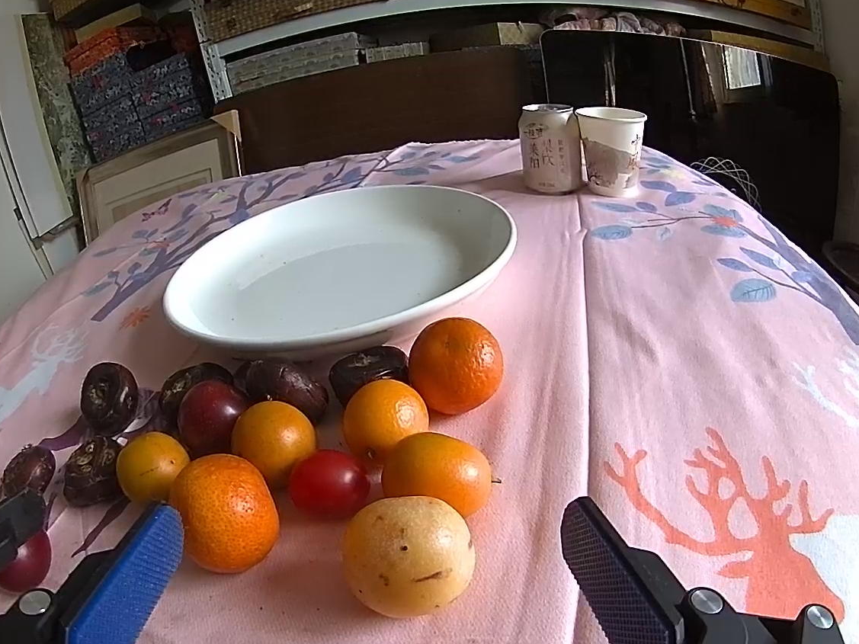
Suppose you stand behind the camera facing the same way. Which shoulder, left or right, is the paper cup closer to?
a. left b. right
b

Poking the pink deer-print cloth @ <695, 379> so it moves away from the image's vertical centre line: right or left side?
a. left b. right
a

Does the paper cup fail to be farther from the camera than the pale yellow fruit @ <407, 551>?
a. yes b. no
b

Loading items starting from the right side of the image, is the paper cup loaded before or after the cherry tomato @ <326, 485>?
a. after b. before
b

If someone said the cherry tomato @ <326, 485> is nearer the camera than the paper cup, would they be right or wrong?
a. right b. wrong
a

